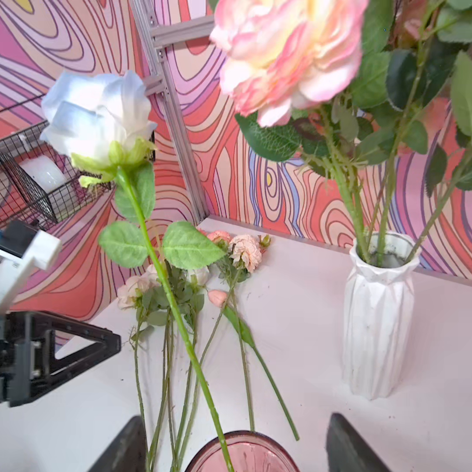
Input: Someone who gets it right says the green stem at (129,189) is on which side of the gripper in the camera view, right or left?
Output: Left.
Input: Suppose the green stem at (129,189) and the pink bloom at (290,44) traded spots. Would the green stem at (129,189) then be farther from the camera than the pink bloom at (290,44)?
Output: No.
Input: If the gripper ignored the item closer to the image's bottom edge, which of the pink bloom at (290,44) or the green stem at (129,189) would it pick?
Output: The pink bloom.
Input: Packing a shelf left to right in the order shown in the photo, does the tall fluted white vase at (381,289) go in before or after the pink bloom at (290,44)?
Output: After.
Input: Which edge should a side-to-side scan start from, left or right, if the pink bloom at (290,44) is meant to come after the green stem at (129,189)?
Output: Left.
